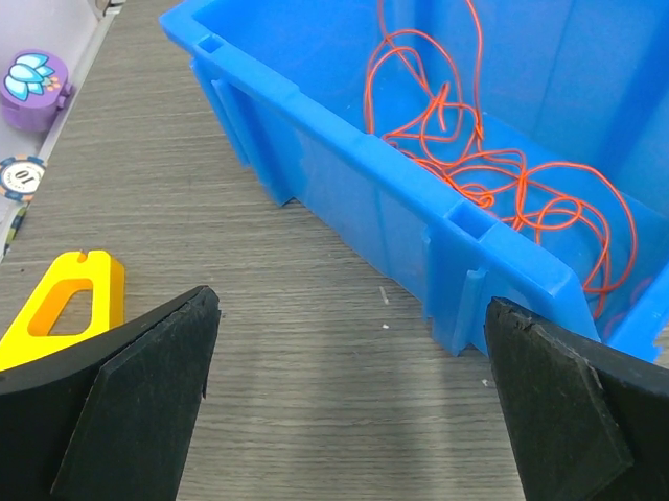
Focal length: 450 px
The camera is separated from the blue bin at (356, 198) by 19 cm.
distance from the yellow triangle at (64, 303) to the purple token at (35, 89) is roughly 21 cm
The camera is separated from the yellow triangle at (64, 303) by 27 cm.
The camera sees the chip at (22, 177) at a depth of 35 cm.
In camera coordinates, pixel (569, 430) has a depth of 9 cm.
The z-distance from the camera to the purple token at (35, 89) is 37 cm.
Between the blue bin at (356, 198) and the chip at (22, 177), the distance is 29 cm.
